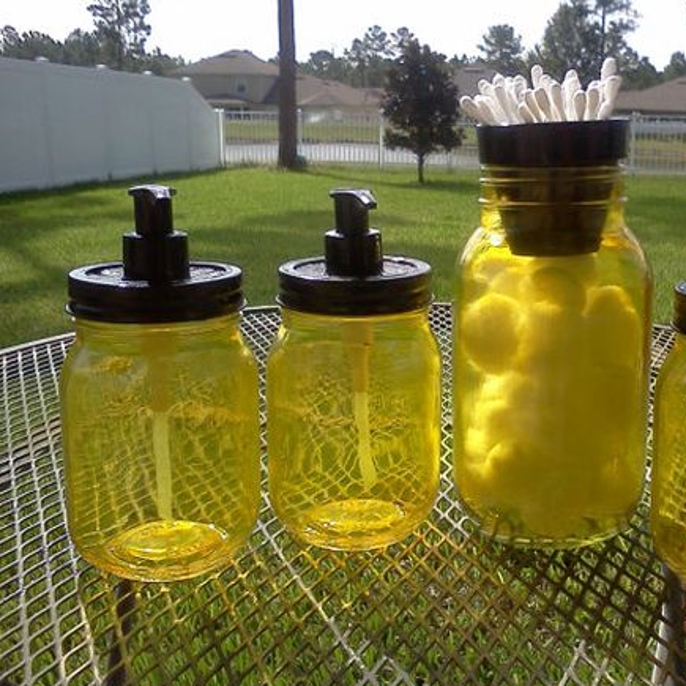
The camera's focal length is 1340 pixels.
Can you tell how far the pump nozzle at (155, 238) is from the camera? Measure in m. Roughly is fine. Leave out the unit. 0.56
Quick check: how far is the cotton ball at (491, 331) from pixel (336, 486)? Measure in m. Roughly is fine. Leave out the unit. 0.13
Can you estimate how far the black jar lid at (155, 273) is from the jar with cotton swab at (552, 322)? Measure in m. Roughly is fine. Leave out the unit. 0.17
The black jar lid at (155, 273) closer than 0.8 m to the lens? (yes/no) Yes
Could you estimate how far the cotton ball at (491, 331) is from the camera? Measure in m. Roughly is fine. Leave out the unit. 0.62
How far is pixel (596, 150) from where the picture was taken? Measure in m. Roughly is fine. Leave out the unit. 0.58
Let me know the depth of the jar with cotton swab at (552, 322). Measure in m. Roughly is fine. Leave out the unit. 0.60
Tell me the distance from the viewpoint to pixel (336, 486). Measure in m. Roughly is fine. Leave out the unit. 0.68
